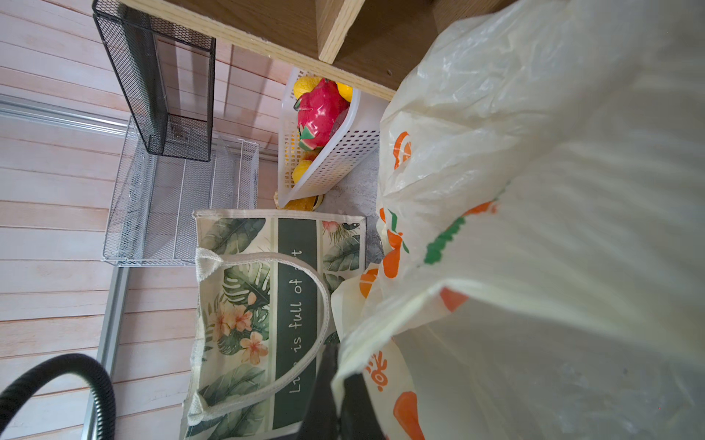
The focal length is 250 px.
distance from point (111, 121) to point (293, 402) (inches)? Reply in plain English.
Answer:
Looks like 30.7 inches.
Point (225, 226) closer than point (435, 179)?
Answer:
no
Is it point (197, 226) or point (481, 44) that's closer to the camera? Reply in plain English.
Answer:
Point (481, 44) is closer.
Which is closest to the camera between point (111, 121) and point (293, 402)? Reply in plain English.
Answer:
Pretty sure it's point (293, 402).
